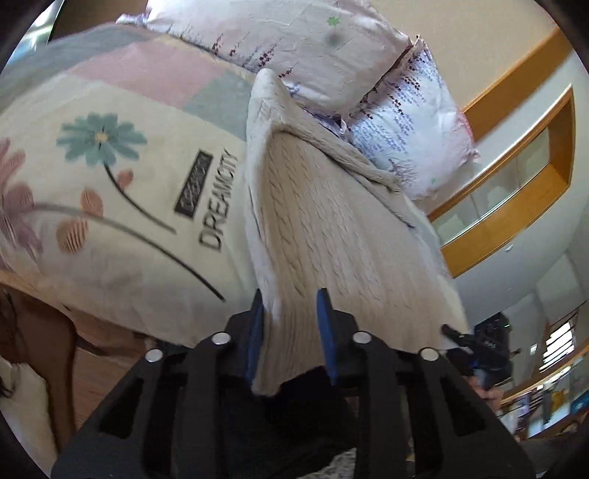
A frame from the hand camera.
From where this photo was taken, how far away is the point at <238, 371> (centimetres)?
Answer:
Somewhere near 6.3 cm.
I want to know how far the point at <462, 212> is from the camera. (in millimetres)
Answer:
Close to 1426 mm.
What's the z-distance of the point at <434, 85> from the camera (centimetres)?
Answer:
That's 40.1 cm.
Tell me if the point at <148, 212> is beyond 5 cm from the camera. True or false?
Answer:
True.
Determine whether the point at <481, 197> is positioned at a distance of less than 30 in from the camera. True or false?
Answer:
False.
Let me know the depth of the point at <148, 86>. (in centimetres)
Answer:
15.7 cm or so.
